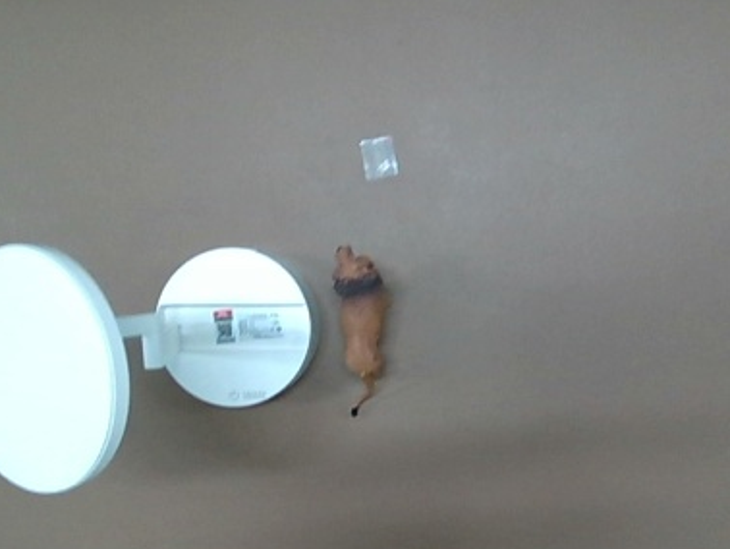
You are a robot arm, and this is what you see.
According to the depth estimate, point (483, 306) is 56.6 cm from the camera.
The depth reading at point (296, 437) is 58.4 cm.
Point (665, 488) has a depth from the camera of 54.7 cm.
